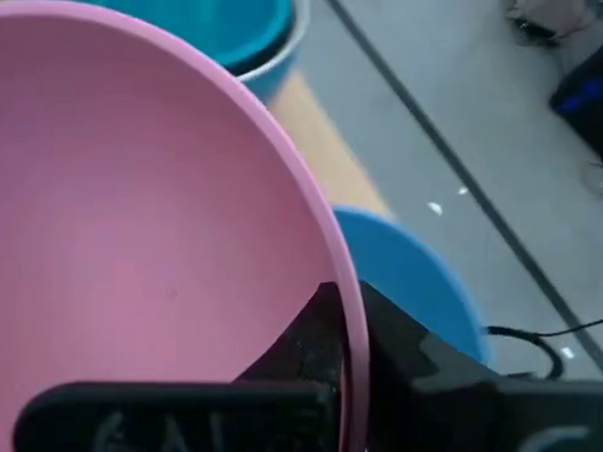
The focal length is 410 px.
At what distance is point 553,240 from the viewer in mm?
1687

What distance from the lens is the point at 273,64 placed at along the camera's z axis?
0.223 metres

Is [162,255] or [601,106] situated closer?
[162,255]

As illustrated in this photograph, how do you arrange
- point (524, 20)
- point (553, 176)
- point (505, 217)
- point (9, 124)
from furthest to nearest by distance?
point (524, 20)
point (553, 176)
point (505, 217)
point (9, 124)

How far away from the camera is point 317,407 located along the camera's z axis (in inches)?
1.36

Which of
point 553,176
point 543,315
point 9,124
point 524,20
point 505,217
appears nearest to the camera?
point 9,124

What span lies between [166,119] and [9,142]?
0.156 feet

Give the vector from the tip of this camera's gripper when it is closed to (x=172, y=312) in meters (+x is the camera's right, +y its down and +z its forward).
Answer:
(-0.052, 0.009, 0.025)

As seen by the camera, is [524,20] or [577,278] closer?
[577,278]

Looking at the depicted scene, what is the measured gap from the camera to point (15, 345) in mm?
132

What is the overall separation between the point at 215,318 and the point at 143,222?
0.126 ft

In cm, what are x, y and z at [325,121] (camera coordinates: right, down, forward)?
(2.1, -8.9, 34.8)

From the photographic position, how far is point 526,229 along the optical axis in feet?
5.497

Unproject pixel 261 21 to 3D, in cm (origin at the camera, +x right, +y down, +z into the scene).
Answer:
(-2.4, -12.2, 24.2)

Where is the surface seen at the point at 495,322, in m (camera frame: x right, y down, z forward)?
(0.697, 0.346, 1.459)

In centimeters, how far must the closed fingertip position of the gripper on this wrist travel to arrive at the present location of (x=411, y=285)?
12.3

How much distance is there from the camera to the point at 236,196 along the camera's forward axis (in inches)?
4.69

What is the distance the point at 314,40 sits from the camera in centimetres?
184.0

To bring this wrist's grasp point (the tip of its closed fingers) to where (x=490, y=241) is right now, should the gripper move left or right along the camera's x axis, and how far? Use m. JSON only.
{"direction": "right", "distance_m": 0.737}

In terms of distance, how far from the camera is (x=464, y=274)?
1513mm

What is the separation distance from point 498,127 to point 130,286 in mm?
2065

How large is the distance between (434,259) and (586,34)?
259.8cm

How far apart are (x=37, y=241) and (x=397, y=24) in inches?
87.50

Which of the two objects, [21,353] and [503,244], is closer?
[21,353]

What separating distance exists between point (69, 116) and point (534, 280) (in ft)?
5.834

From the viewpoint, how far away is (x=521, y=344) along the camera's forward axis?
4.304 feet

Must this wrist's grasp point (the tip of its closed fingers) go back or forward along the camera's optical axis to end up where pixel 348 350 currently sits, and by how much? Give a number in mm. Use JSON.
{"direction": "back", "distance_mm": 32}
